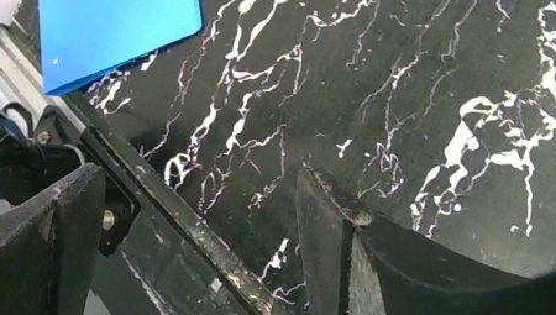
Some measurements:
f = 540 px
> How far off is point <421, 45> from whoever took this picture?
roughly 38.8 centimeters
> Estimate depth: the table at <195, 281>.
roughly 48.9 centimeters
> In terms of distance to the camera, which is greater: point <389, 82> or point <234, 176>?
point <234, 176>
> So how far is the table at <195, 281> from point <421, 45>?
roughly 28.0 centimeters
